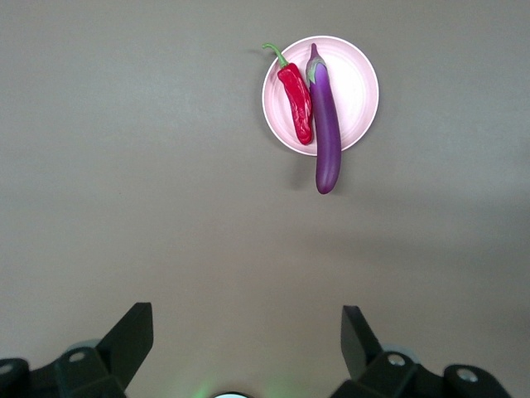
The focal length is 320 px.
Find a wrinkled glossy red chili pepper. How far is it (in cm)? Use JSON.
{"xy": [296, 91], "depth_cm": 53.2}
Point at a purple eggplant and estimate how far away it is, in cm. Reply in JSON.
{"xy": [325, 111], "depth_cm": 52.3}
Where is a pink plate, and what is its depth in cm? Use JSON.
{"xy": [352, 74], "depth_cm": 55.2}
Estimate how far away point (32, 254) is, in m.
0.659
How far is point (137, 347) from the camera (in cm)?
13.3
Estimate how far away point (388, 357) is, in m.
0.106
